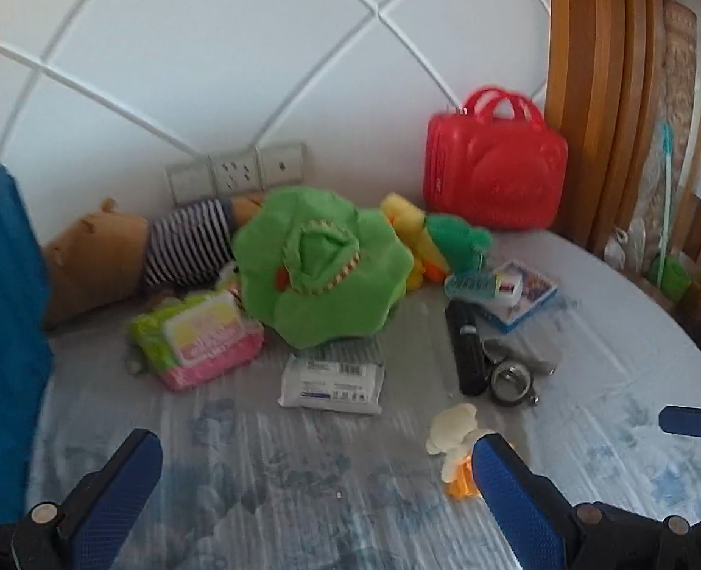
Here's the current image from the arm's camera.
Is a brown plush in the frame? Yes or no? Yes
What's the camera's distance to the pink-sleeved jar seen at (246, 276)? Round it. I can't spot any pink-sleeved jar.
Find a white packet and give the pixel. (334, 380)
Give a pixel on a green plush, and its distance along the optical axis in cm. (321, 268), 44 centimetres
